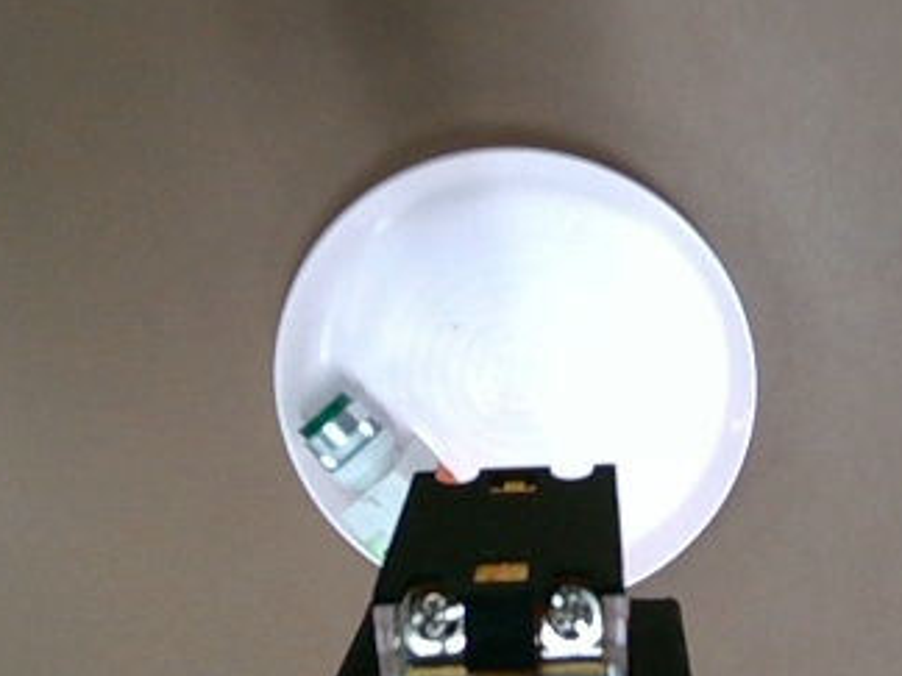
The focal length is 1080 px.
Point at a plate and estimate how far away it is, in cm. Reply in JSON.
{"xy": [521, 307], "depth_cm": 41.6}
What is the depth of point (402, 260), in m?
0.414
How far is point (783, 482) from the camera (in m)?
0.432
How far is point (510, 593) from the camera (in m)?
0.125
